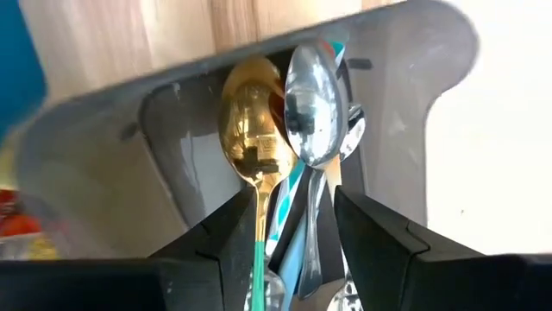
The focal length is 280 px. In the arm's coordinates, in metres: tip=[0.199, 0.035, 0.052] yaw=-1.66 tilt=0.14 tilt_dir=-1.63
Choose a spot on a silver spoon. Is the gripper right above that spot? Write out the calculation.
Silver spoon: at (311, 271)
Spot straight below the gripper: (290, 176)
Offset right in the image ≈ 0.026 m
Offset up in the image ≈ -0.095 m
Image right, in the arm's axes = (cos(yaw), sin(yaw)) = (cos(-1.66), sin(-1.66)) = (-0.089, -0.996)
Image up, in the arm's axes = (-sin(yaw), cos(yaw)) = (0.996, -0.089)
Move = offset right × image right + offset up × image up = 0.026 × (-0.089, -0.996) + (-0.095) × (0.996, -0.089) = (-0.097, -0.017) m
Target = tip + move = (0.199, 0.035) + (-0.097, -0.017) = (0.102, 0.018) m
Length of the move = √((-0.097)² + (-0.017)²) = 0.098 m
Lined up (within 0.02 m)? 0.098 ≥ 0.02, so no
